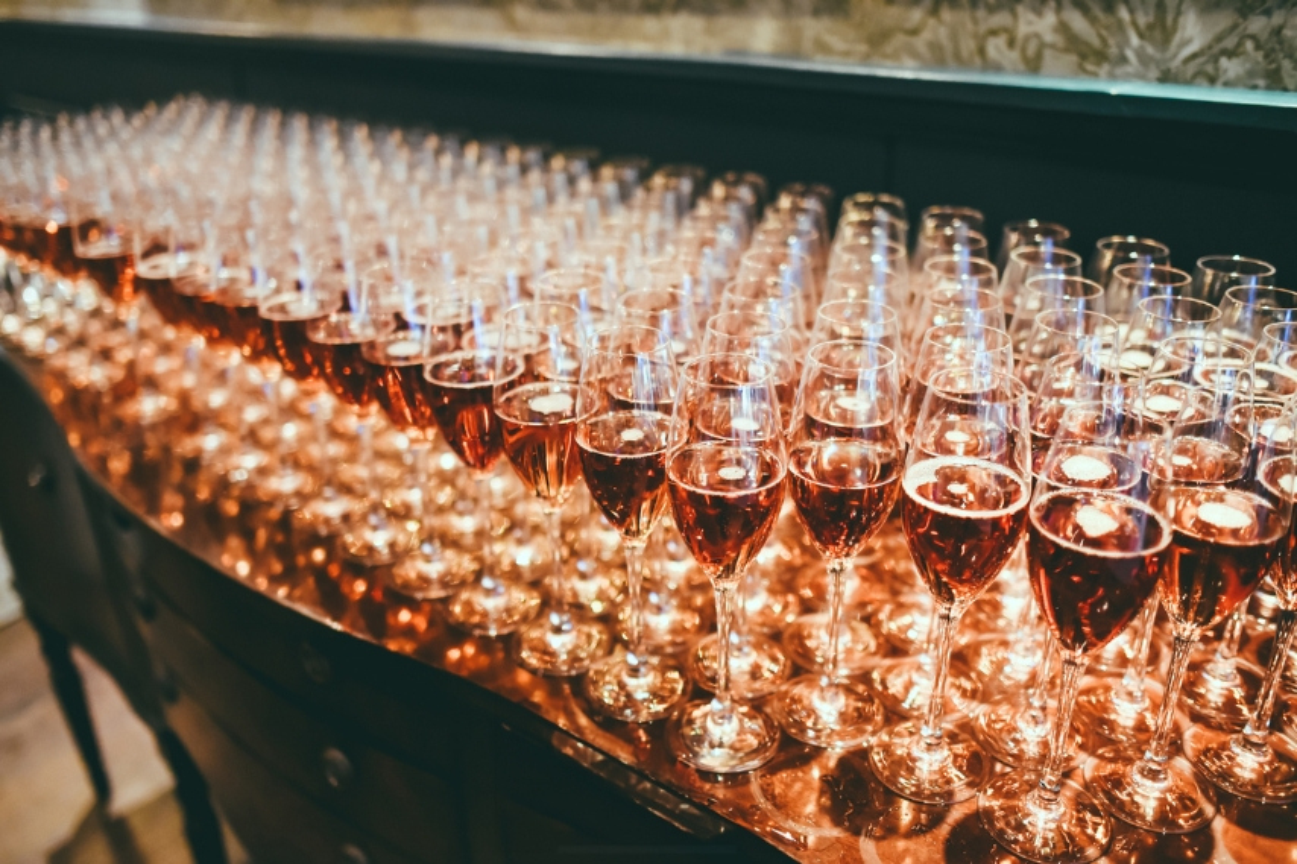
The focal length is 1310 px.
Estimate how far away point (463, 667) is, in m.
0.72
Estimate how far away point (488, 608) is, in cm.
76.5
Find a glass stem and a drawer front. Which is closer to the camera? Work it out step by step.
Glass stem: at (1060, 729), depth ~ 59.1 cm
Drawer front: at (312, 656), depth ~ 79.7 cm
Depths: 59.1 < 79.7
Answer: glass stem
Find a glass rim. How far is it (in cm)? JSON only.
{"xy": [731, 356], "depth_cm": 66.2}
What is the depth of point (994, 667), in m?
0.71
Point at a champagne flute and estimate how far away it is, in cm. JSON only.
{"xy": [1196, 561], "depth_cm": 56.2}
